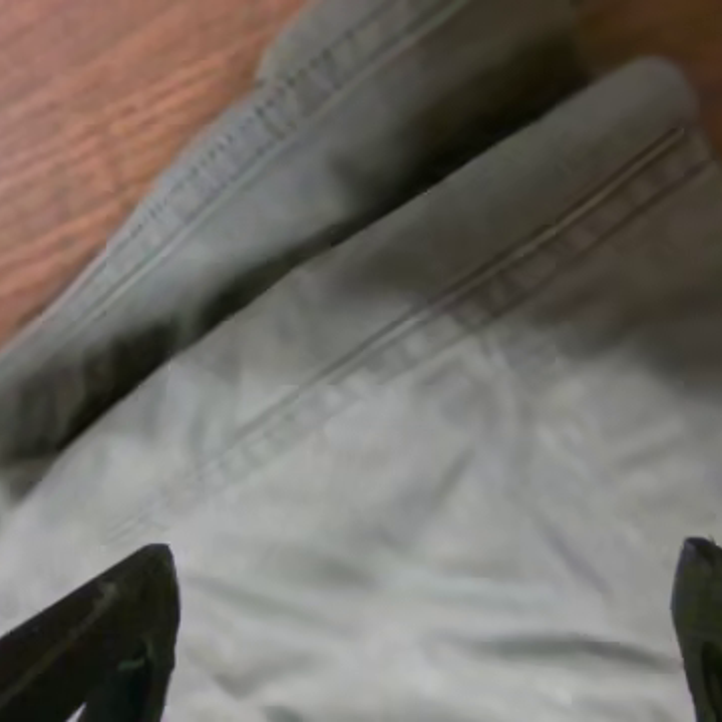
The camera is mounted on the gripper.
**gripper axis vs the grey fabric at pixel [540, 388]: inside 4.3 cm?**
yep

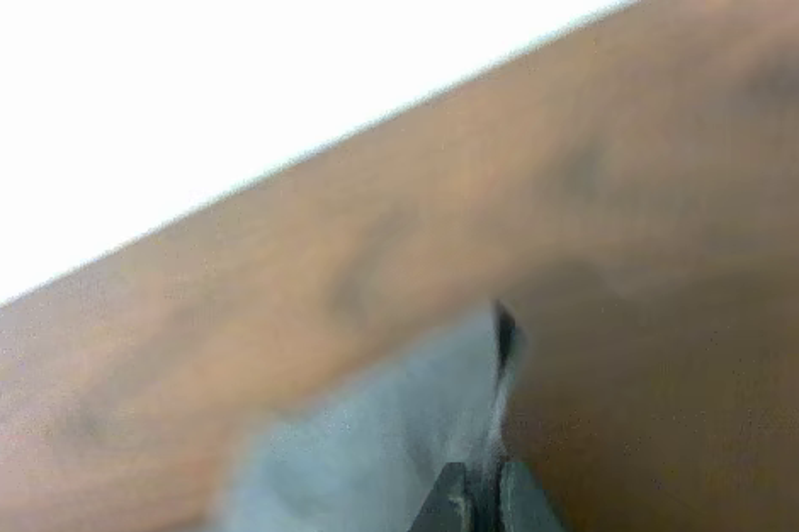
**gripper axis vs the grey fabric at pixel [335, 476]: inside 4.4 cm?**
nope

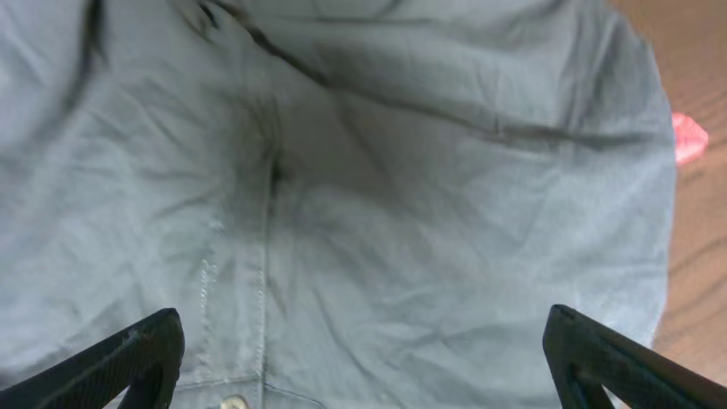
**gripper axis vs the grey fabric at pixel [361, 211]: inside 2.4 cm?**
nope

